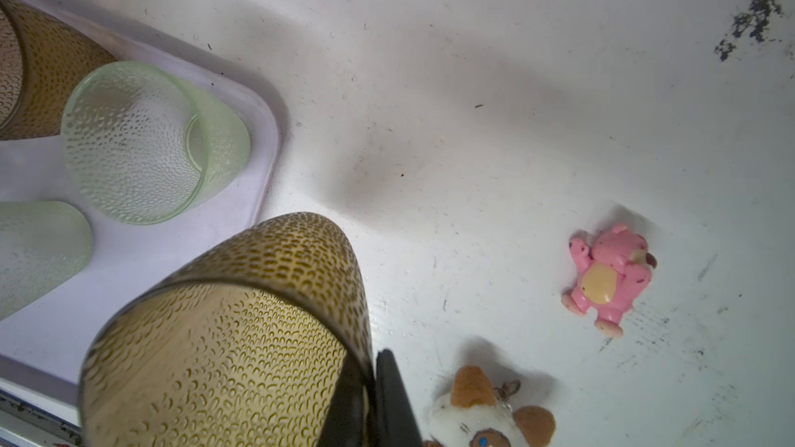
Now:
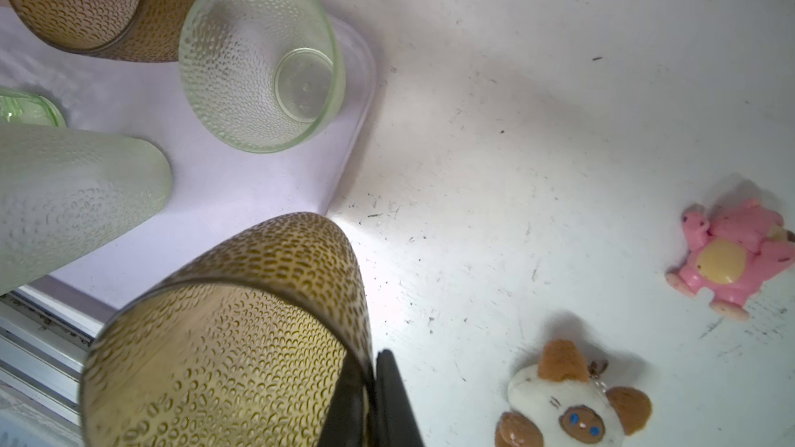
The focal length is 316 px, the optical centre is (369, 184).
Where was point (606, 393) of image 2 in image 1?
[513, 415]
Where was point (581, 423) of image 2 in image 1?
[490, 446]
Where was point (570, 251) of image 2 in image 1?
[475, 280]
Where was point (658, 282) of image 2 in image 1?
[555, 303]
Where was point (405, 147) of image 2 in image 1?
[314, 194]
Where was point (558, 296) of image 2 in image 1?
[469, 323]
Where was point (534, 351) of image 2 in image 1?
[451, 378]
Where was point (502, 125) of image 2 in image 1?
[401, 169]
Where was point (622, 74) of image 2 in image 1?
[502, 118]
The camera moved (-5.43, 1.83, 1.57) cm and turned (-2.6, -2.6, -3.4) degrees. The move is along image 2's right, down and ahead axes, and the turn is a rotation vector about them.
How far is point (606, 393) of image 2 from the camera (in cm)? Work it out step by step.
Same point in image 1: (513, 415)
Lens distortion: small, but non-square pixels can throw off triangulation
Depth by eye ≈ 20.8 cm
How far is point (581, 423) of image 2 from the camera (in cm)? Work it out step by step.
Same point in image 1: (490, 446)
Lens distortion: small, but non-square pixels can throw off triangulation
Depth by eye ≈ 20.3 cm
